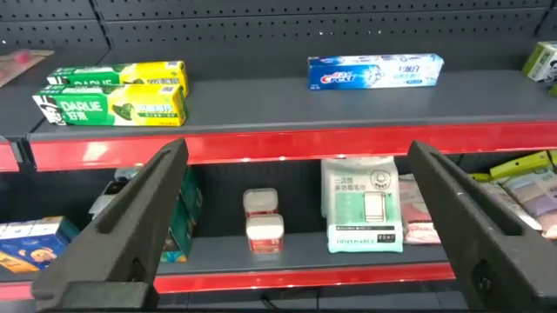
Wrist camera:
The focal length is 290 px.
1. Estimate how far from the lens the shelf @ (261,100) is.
Around 42.8 cm
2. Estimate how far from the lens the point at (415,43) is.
Around 57.7 cm
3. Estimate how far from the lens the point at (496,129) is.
Around 36.8 cm
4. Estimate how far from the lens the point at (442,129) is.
Around 36.8 cm
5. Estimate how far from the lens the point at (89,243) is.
Around 7.7 cm
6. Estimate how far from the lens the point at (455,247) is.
Around 9.7 cm
